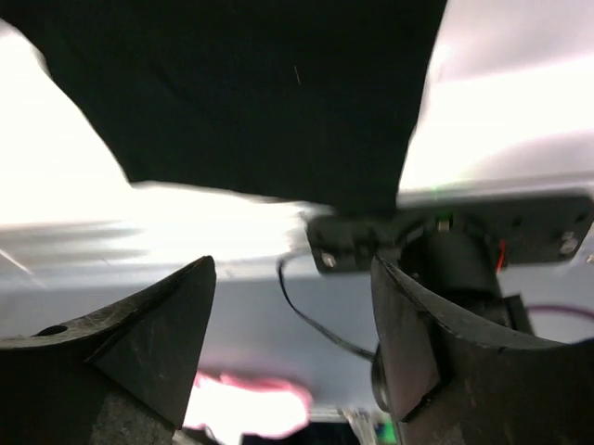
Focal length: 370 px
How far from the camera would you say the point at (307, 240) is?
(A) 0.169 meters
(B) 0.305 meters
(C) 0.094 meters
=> B
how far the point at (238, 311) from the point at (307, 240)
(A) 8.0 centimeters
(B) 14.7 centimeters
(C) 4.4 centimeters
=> B
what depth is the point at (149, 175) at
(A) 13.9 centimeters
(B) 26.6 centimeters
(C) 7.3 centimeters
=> B
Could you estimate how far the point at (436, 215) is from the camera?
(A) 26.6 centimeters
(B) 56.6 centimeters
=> A
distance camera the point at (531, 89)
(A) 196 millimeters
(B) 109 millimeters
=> A
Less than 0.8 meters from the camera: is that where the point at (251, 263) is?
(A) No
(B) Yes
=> B
